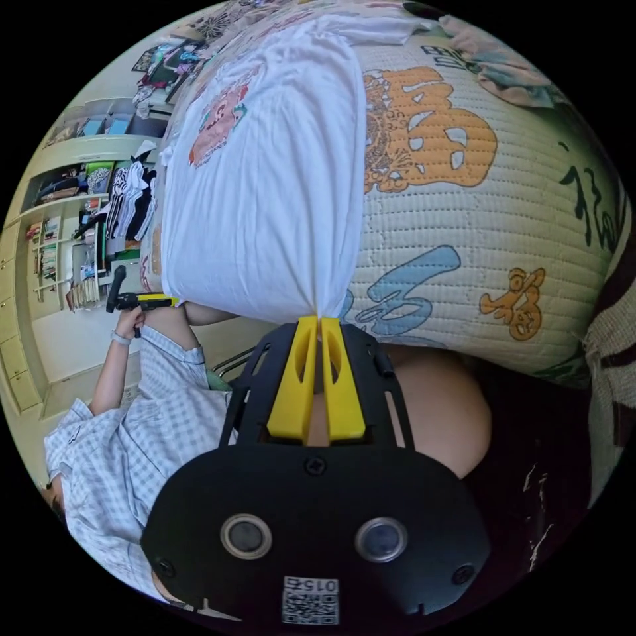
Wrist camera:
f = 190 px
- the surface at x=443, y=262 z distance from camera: 9.8 centimetres
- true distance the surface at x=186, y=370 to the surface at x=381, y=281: 40.9 centimetres
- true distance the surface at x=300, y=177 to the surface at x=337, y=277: 9.7 centimetres
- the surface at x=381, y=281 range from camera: 12.5 centimetres
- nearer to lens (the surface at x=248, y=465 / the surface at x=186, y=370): the surface at x=248, y=465
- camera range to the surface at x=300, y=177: 13.4 centimetres
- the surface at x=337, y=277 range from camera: 13.9 centimetres
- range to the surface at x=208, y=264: 24.0 centimetres
